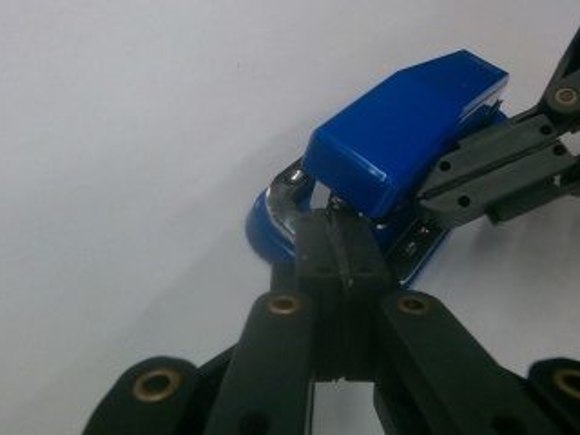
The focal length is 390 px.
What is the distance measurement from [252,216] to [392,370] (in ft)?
0.246

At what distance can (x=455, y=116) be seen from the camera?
4.13 inches

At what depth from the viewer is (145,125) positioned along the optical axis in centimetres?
15.8

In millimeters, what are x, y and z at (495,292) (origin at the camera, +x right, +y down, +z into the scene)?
(72, 26, 137)

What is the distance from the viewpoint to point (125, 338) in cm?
10.8

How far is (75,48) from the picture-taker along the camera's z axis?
0.181 m

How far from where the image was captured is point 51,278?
0.377 feet

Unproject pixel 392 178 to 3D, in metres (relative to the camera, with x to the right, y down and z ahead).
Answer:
(0.022, -0.008, 0.083)

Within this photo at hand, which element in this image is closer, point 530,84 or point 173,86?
point 173,86

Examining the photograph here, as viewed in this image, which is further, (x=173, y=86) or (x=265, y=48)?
(x=265, y=48)

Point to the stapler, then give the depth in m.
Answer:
(397, 144), 0.087 m

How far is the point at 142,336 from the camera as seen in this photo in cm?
10.9

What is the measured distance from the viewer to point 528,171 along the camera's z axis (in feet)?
0.340

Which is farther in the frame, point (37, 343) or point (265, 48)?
point (265, 48)

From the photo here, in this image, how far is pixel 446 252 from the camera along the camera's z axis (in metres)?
0.144

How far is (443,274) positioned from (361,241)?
6.9 cm

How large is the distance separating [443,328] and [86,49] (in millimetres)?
194

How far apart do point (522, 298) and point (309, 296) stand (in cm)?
10.3
